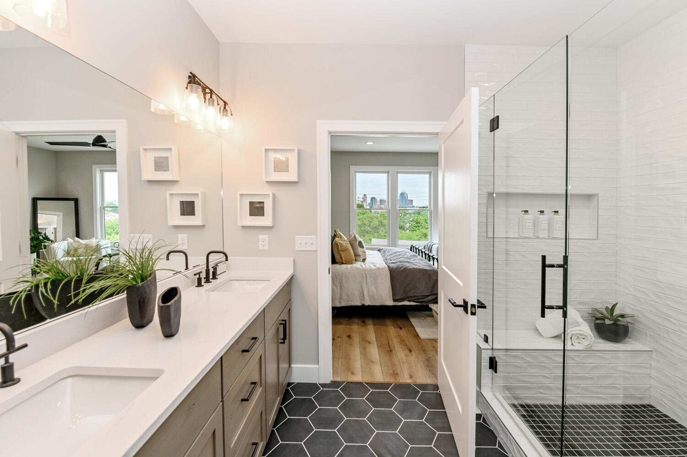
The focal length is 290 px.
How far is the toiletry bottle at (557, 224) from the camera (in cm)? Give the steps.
Opposite edges: (556, 210), (556, 237)
Physical size ~ 22.2 cm
Size in pixels = 237 - 210 = 27 px
Depth = focal length * physical size / size in pixels = 290 * 22.2 / 27 = 238.4 cm
